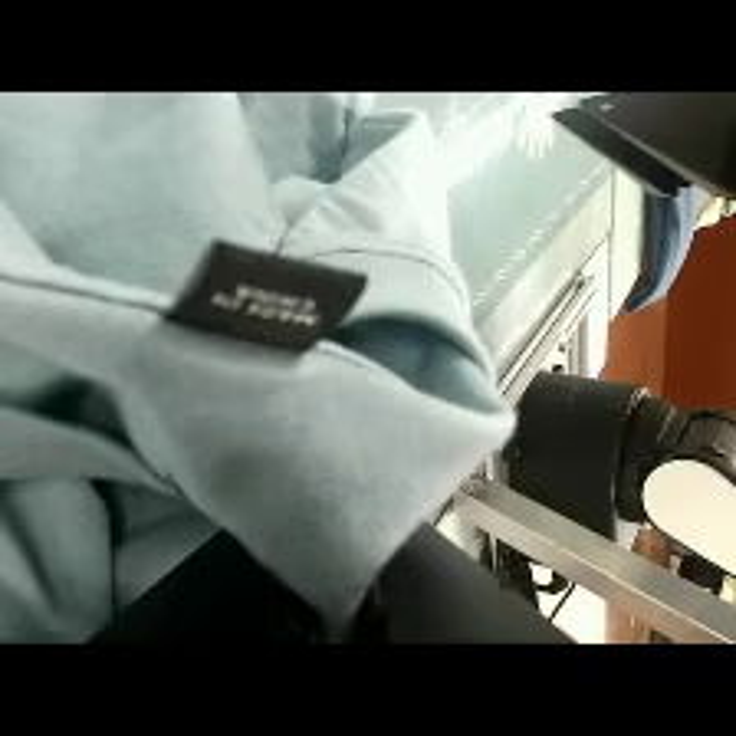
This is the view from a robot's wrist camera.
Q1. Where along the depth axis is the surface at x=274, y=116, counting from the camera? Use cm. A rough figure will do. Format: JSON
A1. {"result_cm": 30}

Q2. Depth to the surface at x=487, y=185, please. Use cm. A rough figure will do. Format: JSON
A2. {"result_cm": 49}

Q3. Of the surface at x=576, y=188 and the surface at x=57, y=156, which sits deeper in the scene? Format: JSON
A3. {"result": "surface at x=576, y=188"}

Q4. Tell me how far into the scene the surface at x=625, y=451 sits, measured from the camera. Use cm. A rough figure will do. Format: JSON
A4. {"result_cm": 52}

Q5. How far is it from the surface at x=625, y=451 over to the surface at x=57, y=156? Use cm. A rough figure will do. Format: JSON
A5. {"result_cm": 41}

